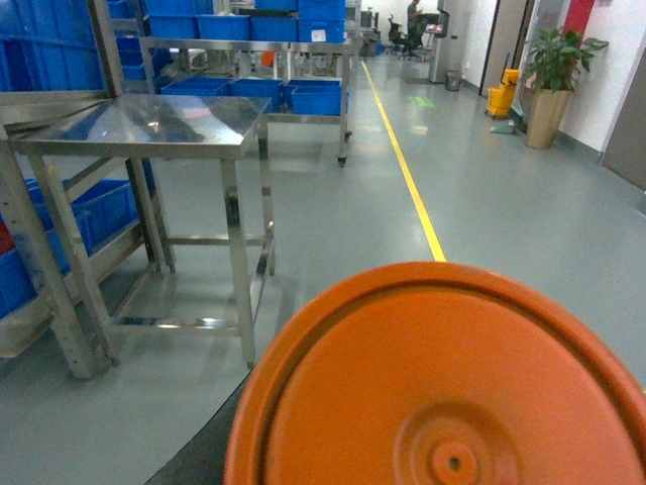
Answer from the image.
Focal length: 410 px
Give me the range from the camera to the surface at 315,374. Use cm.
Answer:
Approximately 9.7cm.
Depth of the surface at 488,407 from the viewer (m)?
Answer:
It's 0.091m away.
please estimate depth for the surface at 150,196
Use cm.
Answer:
That's 169.8cm.
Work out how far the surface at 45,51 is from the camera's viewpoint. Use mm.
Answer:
Looks like 1207mm.
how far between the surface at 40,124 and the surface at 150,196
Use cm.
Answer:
It comes to 61.7cm.
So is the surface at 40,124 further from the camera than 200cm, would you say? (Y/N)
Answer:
N.
